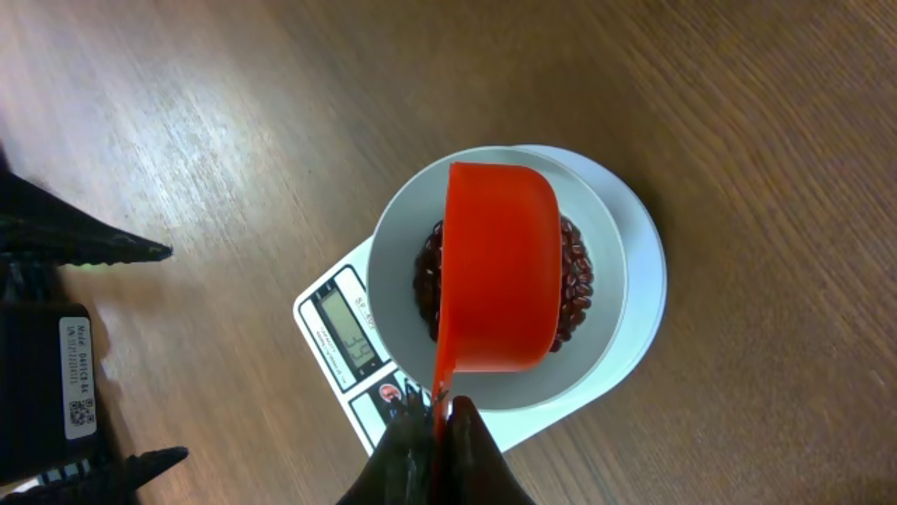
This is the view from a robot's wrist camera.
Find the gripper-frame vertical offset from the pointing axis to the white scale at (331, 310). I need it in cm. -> down by 9.2cm
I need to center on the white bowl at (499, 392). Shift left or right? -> right
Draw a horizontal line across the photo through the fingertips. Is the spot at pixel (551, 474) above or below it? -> below
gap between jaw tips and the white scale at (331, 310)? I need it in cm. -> ~22.4cm
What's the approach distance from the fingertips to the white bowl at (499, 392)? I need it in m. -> ~0.100m
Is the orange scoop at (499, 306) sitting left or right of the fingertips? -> right
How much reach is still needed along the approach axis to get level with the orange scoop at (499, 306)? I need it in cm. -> ~1.3cm
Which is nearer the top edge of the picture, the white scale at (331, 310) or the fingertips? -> the white scale at (331, 310)
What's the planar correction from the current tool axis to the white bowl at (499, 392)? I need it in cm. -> right by 2.6cm and down by 8.1cm
